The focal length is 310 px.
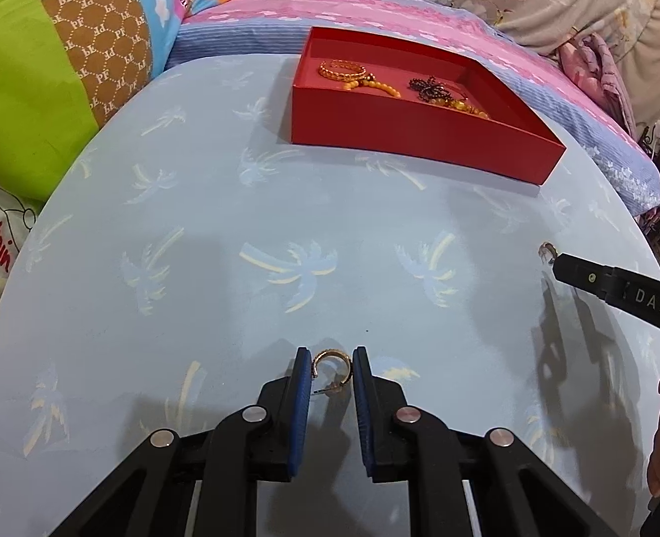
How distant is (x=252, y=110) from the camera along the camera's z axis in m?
0.246

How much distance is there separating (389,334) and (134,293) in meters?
0.133

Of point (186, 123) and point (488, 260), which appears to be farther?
point (186, 123)

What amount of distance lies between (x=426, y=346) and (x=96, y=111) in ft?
1.191

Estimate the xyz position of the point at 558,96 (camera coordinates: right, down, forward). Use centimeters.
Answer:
(45.8, -34.9, 41.5)

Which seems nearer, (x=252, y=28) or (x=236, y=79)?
(x=236, y=79)

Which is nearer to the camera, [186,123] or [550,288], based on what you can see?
[550,288]

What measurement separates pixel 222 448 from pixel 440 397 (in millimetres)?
103

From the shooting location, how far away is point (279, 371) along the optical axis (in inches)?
5.03

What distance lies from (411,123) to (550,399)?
0.203 meters

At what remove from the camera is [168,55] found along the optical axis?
337 millimetres

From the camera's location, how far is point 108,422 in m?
0.100

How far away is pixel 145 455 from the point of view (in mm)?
57

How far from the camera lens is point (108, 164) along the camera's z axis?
0.192m

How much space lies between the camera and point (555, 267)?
165mm

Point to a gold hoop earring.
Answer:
(330, 369)

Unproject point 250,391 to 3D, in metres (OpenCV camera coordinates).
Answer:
(-0.034, 0.052, 0.121)

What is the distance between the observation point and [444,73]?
1.167 ft
